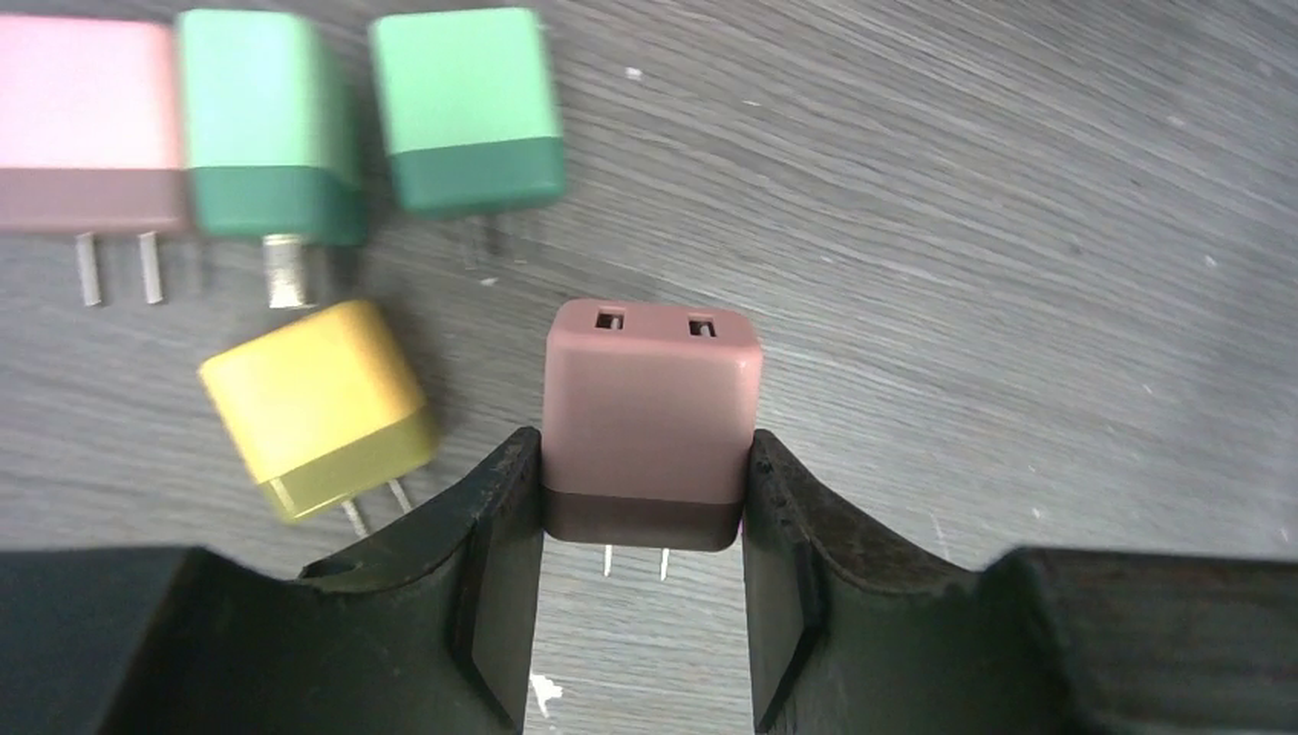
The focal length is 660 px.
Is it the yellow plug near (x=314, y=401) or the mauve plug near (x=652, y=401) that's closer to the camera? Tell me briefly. The mauve plug is in front.
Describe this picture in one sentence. A dark gripper holds a pink plug adapter above a grey wood-grain surface where green, yellow and pink plugs are lying.
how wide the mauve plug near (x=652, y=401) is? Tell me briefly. roughly 39 millimetres
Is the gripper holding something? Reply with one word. Yes
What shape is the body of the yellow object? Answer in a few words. A rounded block
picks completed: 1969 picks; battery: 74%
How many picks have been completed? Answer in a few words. 1969 picks
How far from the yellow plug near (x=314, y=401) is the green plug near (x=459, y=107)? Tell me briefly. I get 78 millimetres.
